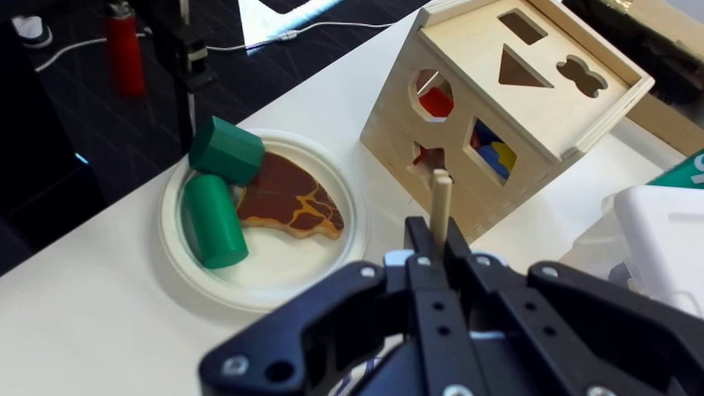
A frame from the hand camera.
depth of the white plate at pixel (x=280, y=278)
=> Approximately 295 mm.
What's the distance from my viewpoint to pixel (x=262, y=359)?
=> Pixel (x=262, y=359) sits about 86 mm away.
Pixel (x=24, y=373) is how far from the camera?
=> Pixel (x=24, y=373) sits about 220 mm away.
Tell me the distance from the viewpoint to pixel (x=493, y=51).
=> I'd say 298 mm.
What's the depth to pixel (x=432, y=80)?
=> I'd say 352 mm.
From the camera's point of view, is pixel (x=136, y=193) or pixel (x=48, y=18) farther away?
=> Pixel (x=48, y=18) sits farther back.
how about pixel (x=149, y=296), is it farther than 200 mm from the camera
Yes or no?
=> Yes.
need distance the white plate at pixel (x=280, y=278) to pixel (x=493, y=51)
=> Looks like 229 mm.
